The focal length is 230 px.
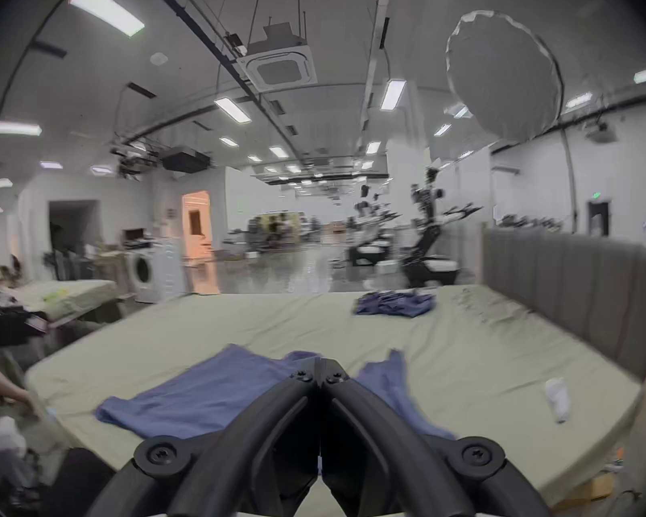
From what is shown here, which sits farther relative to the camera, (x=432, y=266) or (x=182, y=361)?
(x=432, y=266)

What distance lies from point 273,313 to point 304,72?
143.02 inches

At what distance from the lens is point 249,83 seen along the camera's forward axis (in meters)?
3.574

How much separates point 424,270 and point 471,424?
242.8cm

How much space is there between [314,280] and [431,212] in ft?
6.516

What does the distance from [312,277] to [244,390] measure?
3346 millimetres

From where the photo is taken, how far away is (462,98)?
1137 millimetres

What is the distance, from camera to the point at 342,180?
8.359 metres

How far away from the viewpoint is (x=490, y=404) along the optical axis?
0.336 m

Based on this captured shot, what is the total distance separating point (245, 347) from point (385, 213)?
13.578ft

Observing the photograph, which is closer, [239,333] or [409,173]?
[239,333]

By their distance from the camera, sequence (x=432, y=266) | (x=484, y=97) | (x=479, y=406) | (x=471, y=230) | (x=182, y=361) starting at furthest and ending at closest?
(x=471, y=230)
(x=432, y=266)
(x=484, y=97)
(x=182, y=361)
(x=479, y=406)

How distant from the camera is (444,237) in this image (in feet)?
12.808

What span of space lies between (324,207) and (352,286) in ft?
18.365

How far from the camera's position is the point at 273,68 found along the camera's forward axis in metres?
2.613

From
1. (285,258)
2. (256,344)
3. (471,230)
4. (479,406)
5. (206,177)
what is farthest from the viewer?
(206,177)

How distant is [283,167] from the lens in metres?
8.453

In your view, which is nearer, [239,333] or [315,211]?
[239,333]

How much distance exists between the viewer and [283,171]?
8488 millimetres

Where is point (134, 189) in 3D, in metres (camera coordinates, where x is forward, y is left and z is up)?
(5.593, 6.102, 2.316)

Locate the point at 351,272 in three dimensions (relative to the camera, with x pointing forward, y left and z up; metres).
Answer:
(3.925, -0.493, -0.238)

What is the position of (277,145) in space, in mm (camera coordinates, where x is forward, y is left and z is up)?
(7792, 1660, 4210)

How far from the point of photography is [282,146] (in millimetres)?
7832
